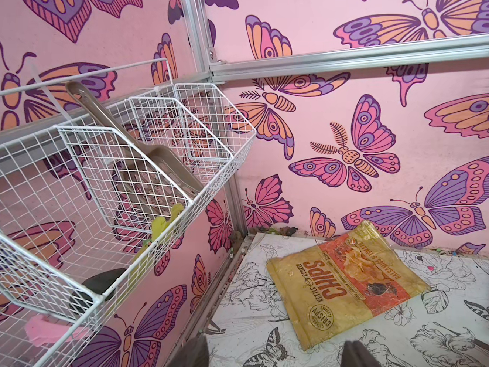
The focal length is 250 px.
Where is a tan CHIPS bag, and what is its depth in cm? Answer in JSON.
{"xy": [345, 280], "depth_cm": 53.5}
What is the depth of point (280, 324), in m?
0.492
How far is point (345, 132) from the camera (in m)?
0.529
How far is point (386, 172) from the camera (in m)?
0.544
